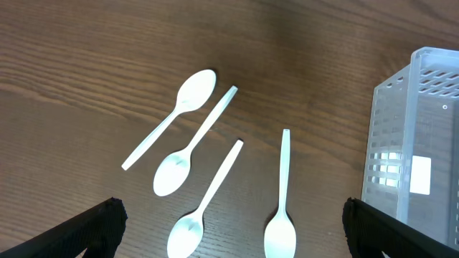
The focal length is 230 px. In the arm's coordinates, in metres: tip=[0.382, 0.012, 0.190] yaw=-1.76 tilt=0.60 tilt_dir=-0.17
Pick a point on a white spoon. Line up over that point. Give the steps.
White spoon: pixel (173, 171)
Where the gripper would land: (232, 178)
Gap right in the picture ≈ -0.075 m
Gap up in the picture ≈ 0.007 m
Picture right, in the arm's axes = (cos(yaw), sin(yaw)) = (cos(-1.76), sin(-1.76)) = (-0.188, -0.982)
Picture up, in the arm's axes = (-sin(yaw), cos(yaw)) = (0.982, -0.188)
Move = gap right * picture right + gap up * picture up = -0.075 * (-0.188, -0.982) + 0.007 * (0.982, -0.188) = (0.021, 0.072) m
New position = tip + move = (0.382, 0.012) + (0.021, 0.072) = (0.403, 0.084) m
Length of the move = sqrt(0.021^2 + 0.072^2) = 0.075 m
Lined up to begin with (within 0.02 m)? 0.075 >= 0.02, so no
